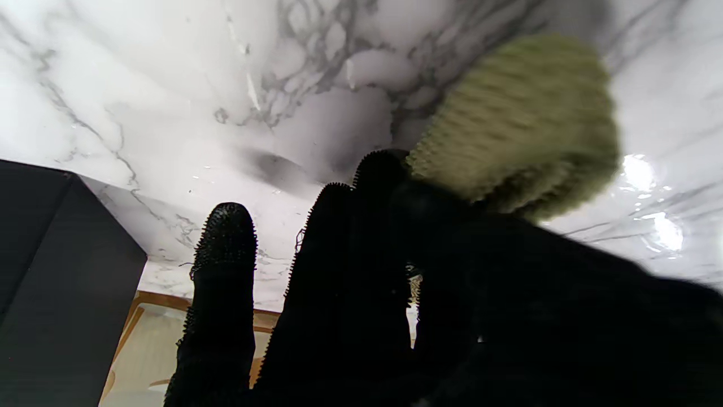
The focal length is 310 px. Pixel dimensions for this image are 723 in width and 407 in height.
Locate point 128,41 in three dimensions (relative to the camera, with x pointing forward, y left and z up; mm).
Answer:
(85, 63, 46)

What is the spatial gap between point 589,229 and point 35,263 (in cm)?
28.6

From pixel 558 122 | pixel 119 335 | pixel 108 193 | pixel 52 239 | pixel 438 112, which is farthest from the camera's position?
pixel 119 335

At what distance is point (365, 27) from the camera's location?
0.079m

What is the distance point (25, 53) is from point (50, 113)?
0.029 m

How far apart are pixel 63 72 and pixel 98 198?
0.101 meters

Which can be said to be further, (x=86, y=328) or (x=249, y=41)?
(x=86, y=328)

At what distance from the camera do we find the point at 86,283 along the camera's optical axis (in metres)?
0.176

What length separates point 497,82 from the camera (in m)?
0.077

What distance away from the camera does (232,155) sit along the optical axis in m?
0.131

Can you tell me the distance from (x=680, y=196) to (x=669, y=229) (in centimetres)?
4.7

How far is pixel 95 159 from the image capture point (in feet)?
0.451

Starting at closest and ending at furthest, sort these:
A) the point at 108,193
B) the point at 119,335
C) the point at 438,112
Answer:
1. the point at 438,112
2. the point at 108,193
3. the point at 119,335

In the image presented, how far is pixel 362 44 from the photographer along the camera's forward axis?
83mm

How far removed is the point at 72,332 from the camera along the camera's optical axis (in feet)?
0.555

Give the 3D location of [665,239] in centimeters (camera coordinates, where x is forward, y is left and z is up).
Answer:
(19.4, -19.9, -2.1)

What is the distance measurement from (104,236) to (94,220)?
1.9 cm

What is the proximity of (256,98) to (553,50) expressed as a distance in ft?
0.279

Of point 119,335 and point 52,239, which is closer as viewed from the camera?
point 52,239

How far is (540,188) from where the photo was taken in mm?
95

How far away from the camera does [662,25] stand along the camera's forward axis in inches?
2.93

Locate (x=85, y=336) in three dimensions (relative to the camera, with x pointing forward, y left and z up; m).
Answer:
(0.186, 0.164, -0.079)

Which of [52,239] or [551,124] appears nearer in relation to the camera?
[551,124]
